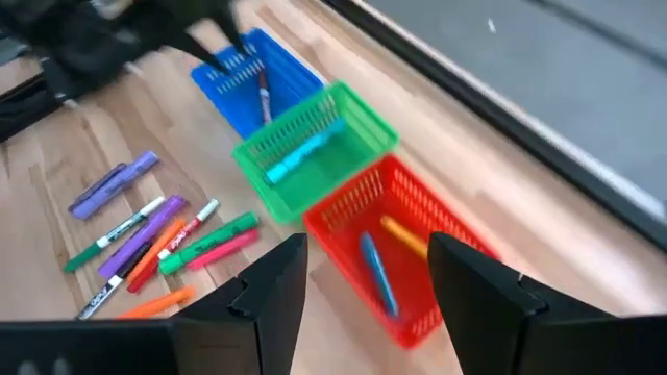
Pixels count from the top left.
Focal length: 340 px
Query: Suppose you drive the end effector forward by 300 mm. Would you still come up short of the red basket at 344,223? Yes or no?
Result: no
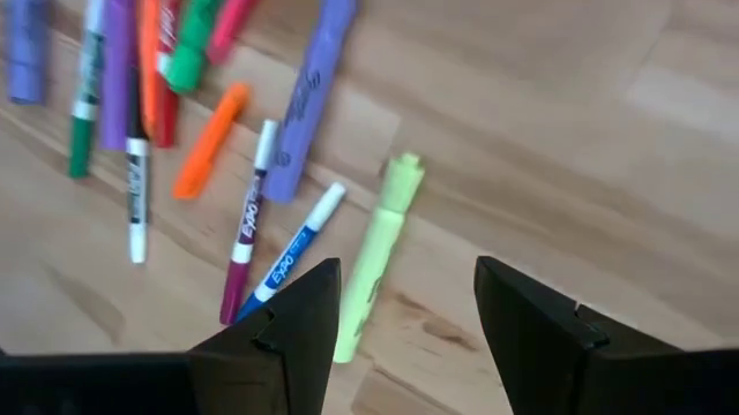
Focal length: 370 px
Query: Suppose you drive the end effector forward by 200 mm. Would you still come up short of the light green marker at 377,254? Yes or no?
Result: no
